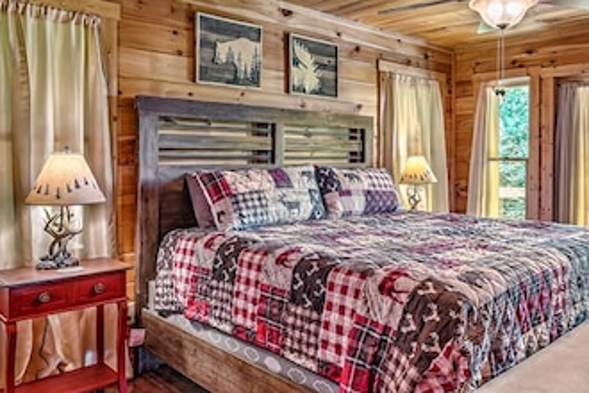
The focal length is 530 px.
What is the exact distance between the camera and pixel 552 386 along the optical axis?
166 cm

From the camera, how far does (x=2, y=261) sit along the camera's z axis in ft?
9.15

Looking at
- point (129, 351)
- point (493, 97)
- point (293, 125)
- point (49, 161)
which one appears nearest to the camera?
point (49, 161)

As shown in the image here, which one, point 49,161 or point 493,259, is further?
point 49,161

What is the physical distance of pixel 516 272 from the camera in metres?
1.98

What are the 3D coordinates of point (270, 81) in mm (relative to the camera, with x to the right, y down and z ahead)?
(-159, -854, 3877)

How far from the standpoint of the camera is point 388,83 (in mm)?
4637

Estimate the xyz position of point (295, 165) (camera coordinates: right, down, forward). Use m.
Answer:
(0.03, -0.24, 3.95)

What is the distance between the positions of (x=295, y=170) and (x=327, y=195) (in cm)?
29

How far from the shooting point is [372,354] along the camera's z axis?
1876 mm

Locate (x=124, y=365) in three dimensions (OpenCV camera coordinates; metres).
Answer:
(-0.83, 0.83, 2.82)

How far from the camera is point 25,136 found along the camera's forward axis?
2.83 meters

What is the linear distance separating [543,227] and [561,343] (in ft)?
3.76

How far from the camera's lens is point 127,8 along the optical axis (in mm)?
3213

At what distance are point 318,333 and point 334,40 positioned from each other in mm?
2828

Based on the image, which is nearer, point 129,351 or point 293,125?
point 129,351

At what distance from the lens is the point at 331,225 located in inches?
123

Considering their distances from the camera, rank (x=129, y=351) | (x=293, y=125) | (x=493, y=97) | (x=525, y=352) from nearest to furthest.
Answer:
(x=525, y=352)
(x=129, y=351)
(x=293, y=125)
(x=493, y=97)

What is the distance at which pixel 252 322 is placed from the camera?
240 centimetres

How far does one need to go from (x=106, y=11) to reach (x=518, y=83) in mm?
3592

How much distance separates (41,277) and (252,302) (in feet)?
3.17

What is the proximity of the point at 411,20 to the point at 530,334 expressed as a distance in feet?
9.89

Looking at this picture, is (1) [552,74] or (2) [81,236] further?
(1) [552,74]
